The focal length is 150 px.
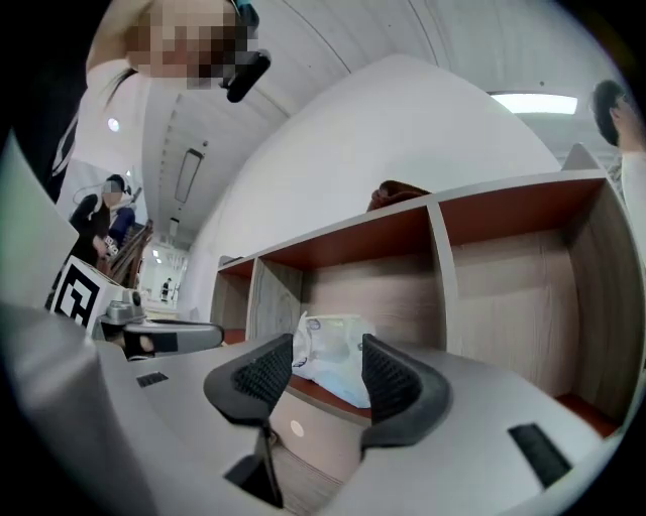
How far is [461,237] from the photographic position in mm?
182

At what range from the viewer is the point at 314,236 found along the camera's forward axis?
215 millimetres

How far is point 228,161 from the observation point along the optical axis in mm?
1904

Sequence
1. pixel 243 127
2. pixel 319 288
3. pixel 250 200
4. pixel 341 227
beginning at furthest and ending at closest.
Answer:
pixel 243 127, pixel 250 200, pixel 319 288, pixel 341 227

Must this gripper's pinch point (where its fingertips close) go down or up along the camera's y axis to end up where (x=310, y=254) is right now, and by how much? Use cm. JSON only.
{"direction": "up", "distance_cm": 5.8}

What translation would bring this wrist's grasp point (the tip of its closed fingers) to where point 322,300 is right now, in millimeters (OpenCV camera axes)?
(3, 48, 238)

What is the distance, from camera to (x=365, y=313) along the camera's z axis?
0.276 m

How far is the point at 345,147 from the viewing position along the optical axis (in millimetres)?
477

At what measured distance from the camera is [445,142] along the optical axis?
25.9cm

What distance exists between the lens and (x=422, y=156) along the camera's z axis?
0.290 m

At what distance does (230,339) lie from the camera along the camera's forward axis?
369mm

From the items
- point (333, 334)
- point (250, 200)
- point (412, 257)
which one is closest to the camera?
point (333, 334)

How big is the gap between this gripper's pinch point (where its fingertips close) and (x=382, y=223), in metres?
0.135

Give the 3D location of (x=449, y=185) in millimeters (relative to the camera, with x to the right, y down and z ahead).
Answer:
(252, -144, 239)

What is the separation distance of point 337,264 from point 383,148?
1.187 ft

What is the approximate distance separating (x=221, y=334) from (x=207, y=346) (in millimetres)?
21

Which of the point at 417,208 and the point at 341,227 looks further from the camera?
the point at 341,227

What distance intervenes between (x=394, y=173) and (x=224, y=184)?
300.4 centimetres

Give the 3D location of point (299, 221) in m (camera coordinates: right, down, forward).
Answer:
(-0.084, -0.122, 0.501)

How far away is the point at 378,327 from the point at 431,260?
151 millimetres

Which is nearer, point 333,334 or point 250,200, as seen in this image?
point 333,334

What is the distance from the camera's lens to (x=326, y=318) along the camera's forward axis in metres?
0.229

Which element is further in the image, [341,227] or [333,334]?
[333,334]

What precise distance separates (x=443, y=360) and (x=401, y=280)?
0.719 feet

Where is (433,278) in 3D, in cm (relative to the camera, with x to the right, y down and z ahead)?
(18.1, 3.6, 22.0)

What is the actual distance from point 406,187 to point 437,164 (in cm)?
24.3

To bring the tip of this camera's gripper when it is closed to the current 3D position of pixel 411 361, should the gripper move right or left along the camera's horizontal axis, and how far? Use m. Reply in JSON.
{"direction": "right", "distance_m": 0.047}
